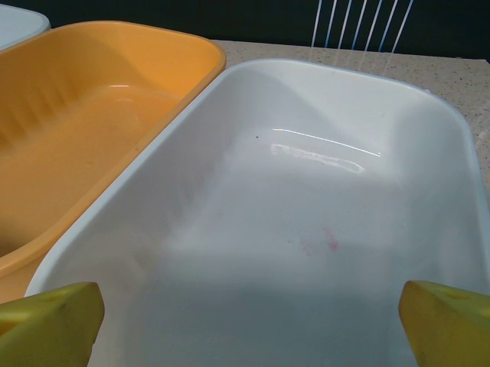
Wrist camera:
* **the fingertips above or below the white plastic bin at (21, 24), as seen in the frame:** below
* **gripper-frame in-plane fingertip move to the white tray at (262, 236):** right 0.9 centimeters; down 4.2 centimeters
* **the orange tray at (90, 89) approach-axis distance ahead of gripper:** 23.4 centimeters
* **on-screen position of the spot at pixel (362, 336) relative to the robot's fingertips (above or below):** below
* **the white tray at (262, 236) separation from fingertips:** 10.0 centimeters
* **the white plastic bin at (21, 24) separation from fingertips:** 36.2 centimeters
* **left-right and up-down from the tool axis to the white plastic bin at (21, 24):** left 22.7 centimeters; up 8.6 centimeters
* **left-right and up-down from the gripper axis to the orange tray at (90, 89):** left 15.5 centimeters; up 2.8 centimeters
